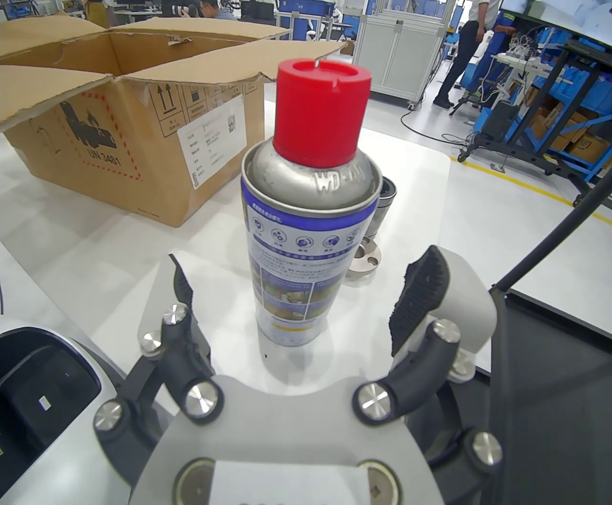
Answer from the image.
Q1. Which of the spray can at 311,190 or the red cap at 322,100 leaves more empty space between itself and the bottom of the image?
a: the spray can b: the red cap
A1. b

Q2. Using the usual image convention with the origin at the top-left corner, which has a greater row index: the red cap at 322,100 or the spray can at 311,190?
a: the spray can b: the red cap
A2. a

